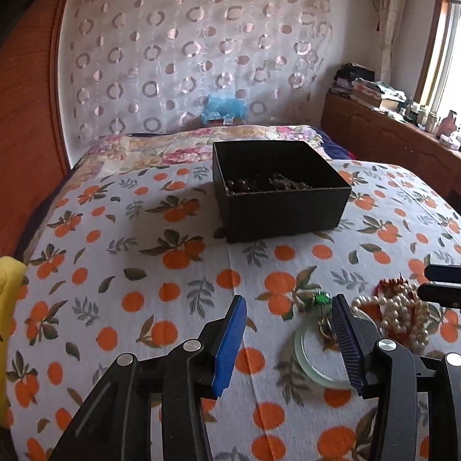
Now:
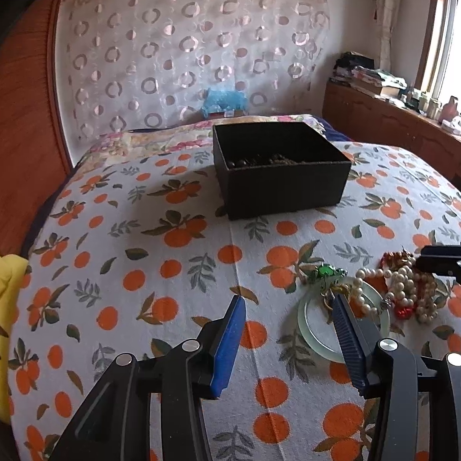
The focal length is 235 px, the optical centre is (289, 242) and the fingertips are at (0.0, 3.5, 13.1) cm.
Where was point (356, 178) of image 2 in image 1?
[354, 200]
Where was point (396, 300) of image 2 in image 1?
[389, 328]
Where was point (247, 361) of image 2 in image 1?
[246, 386]
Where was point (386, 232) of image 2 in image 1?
[382, 257]
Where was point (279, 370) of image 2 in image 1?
[276, 395]
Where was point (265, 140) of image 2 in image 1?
[265, 159]
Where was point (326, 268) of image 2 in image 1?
[323, 296]
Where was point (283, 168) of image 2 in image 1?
[282, 194]
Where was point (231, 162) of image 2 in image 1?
[230, 181]
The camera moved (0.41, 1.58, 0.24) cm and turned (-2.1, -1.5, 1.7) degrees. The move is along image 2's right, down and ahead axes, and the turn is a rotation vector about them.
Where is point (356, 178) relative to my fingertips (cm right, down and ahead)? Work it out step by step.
Match in image 1: (354, 200)
Lens distortion: too large to triangulate
Depth by eye ≈ 31.9 cm
Right of the camera ≈ 9.5 cm
Down from the camera ≈ -9.1 cm
From the fingertips = (right, down, depth) - fingertips = (9.5, -9.1, 31.9) - (0.0, 3.5, 13.1) = (9.5, -12.6, 18.8) cm
Is that point where the fingertips would close? no
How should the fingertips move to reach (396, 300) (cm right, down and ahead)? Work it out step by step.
Match in image 1: (389, 328)
Lens distortion: too large to triangulate
Depth by eye ≈ 17.4 cm
Right of the camera ≈ 8.7 cm
Down from the camera ≈ 4.8 cm
From the fingertips = (right, down, depth) - fingertips = (8.7, 4.8, 17.4) - (0.0, 3.5, 13.1) = (8.7, 1.3, 4.3) cm
Is that point where the fingertips would close? no
